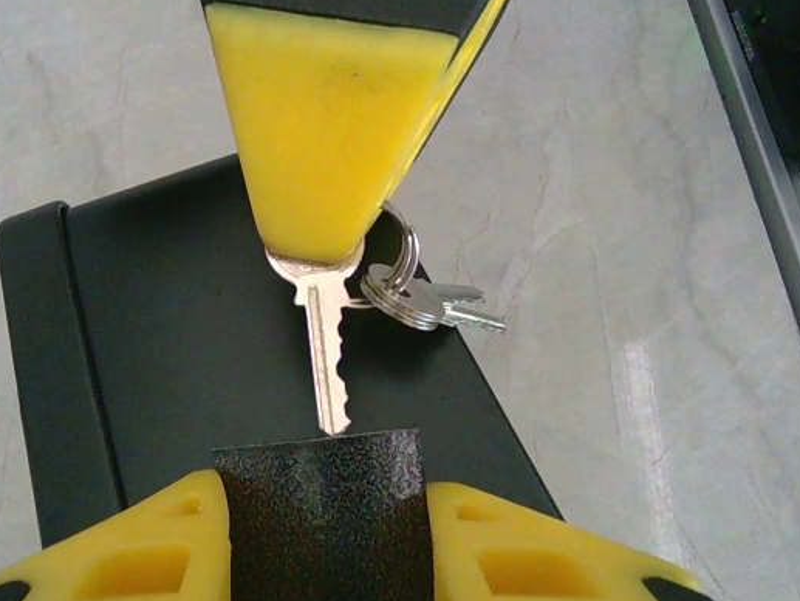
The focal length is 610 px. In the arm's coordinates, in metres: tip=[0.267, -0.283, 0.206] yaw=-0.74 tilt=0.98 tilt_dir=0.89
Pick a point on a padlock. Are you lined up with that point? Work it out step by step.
Padlock: at (327, 539)
Where the gripper would land if lowered straight down: (335, 515)
Offset right in the picture ≈ 0.000 m
Offset up in the picture ≈ -0.005 m
Picture right, in the arm's axes = (cos(yaw), sin(yaw)) = (cos(-0.74), sin(-0.74)) = (0.738, -0.674)
Picture up, in the arm's axes = (-sin(yaw), cos(yaw)) = (0.674, 0.738)
Move = offset right · picture right + offset up · picture up = 0.000 · (0.738, -0.674) + (-0.005) · (0.674, 0.738) = (-0.003, -0.004) m
New position = tip + move = (0.267, -0.283) + (-0.003, -0.004) = (0.264, -0.287) m
Length of the move = √((-0.003)² + (-0.004)²) = 0.005 m
Lined up (within 0.02 m)? 0.005 < 0.02, so yes
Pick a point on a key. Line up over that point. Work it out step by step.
Key: at (328, 352)
Where the gripper would land if lowered straight down: (335, 515)
Offset right in the picture ≈ 0.000 m
Offset up in the picture ≈ 0.023 m
Picture right, in the arm's axes = (cos(yaw), sin(yaw)) = (cos(-0.74), sin(-0.74)) = (0.738, -0.674)
Picture up, in the arm's axes = (-sin(yaw), cos(yaw)) = (0.674, 0.738)
Move = offset right · picture right + offset up · picture up = 0.000 · (0.738, -0.674) + 0.023 · (0.674, 0.738) = (0.016, 0.017) m
New position = tip + move = (0.267, -0.283) + (0.016, 0.017) = (0.283, -0.266) m
Length of the move = √(0.016² + 0.017²) = 0.023 m
Lined up before the move (within 0.02 m)? 0.023 ≥ 0.02, so no
